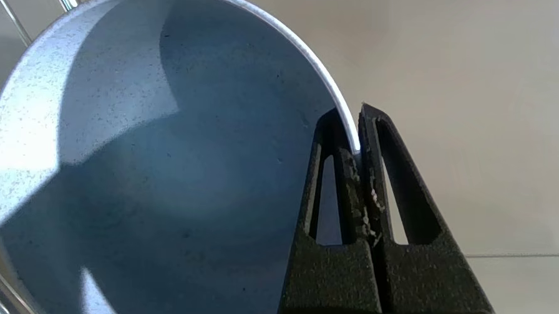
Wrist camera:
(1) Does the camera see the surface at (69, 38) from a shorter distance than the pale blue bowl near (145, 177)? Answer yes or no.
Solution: yes
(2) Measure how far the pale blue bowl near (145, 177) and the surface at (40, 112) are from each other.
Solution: 0.05 metres
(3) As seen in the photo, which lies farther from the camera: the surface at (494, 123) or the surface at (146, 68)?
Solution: the surface at (494, 123)
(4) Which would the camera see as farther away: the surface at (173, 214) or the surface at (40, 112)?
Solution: the surface at (173, 214)
